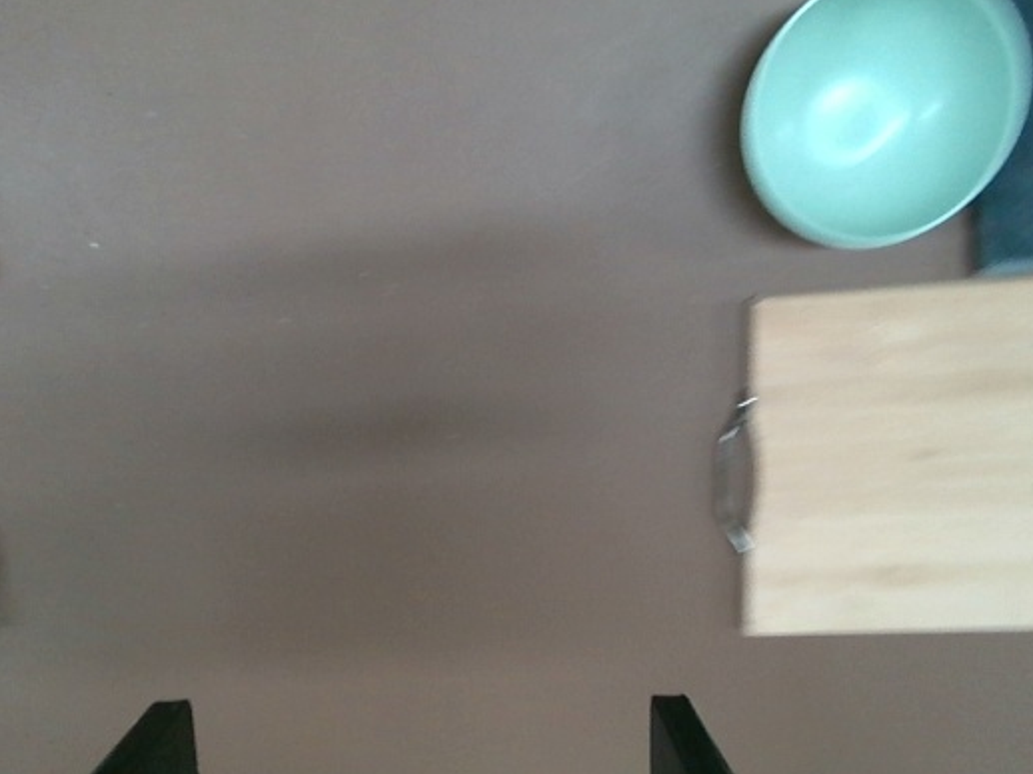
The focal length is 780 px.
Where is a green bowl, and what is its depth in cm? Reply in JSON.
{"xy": [886, 103], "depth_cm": 42.3}
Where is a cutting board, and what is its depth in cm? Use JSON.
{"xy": [932, 445], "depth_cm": 48.0}
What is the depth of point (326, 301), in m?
0.504
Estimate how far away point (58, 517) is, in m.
0.582
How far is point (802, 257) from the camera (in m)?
0.465
